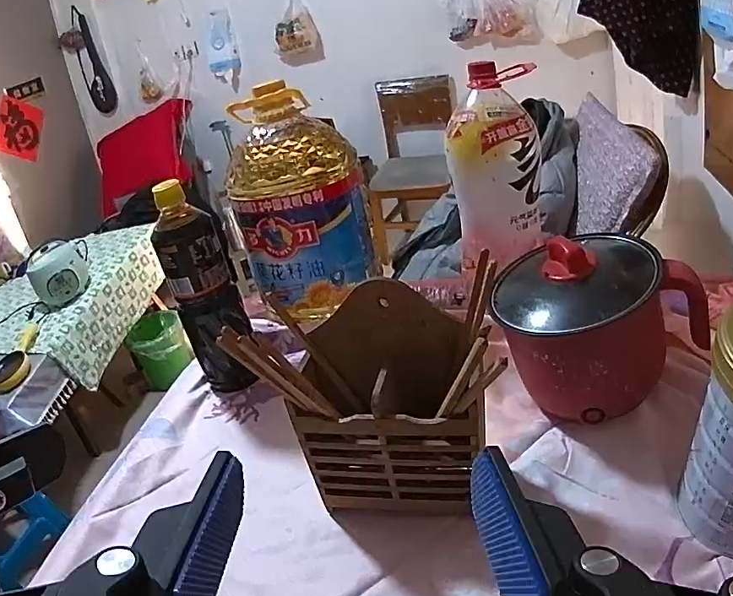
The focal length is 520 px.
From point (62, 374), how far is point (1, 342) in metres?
0.346

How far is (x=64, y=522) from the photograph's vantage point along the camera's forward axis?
1311mm

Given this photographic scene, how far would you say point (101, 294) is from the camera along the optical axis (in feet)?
5.441

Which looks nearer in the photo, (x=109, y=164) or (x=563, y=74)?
(x=563, y=74)

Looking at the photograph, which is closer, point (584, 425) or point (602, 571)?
point (602, 571)

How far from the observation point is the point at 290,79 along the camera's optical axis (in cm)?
252.2

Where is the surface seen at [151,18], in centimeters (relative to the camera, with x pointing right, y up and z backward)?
(-120.1, 160.6, -245.8)

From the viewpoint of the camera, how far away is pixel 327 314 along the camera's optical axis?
639 millimetres

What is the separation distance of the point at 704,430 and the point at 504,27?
223.5 cm

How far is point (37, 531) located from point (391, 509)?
1.364 meters

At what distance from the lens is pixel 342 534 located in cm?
41.9

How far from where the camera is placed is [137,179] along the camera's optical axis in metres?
2.629

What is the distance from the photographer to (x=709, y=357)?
0.457 meters

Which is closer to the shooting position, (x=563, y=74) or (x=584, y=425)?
(x=584, y=425)

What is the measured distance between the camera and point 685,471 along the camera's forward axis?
361 millimetres

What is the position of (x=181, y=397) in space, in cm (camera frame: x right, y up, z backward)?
(-23.7, -12.5, -62.9)

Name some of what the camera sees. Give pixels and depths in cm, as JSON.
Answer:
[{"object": "red electric pot", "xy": [594, 328], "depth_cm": 38.7}]

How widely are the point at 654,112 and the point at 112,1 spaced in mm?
2905
